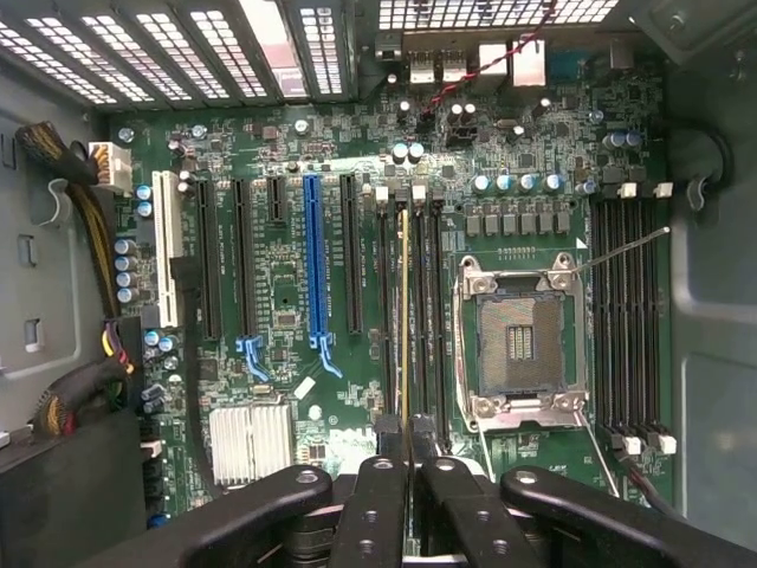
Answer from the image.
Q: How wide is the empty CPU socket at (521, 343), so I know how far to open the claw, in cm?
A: 4.9 centimeters.
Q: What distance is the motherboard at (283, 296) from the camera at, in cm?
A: 26.9 centimeters.
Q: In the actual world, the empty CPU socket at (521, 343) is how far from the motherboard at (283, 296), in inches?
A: 5.5 inches.
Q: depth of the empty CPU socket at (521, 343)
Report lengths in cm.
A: 27.1 centimeters.
